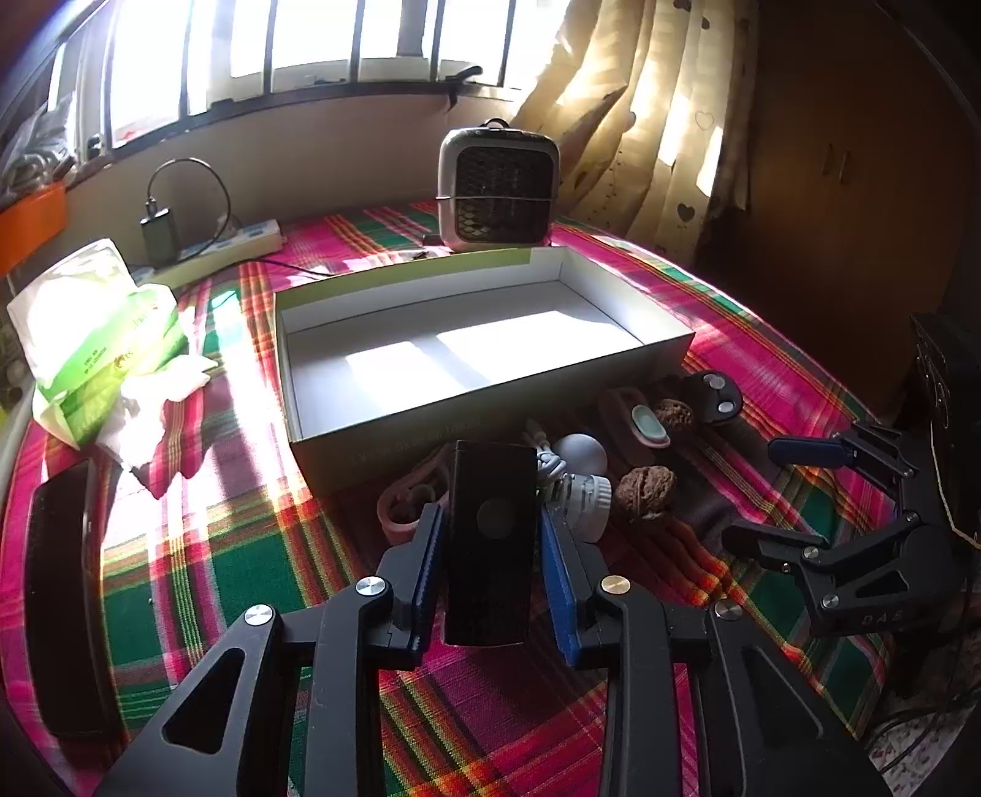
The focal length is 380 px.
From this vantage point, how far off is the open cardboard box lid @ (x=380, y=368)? 21 centimetres.
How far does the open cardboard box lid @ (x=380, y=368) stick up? 4 centimetres.
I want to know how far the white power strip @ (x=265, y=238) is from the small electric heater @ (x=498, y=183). 27 centimetres.
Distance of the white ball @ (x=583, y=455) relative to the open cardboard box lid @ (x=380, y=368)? 13 centimetres.
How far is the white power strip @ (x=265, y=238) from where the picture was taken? 34 centimetres.
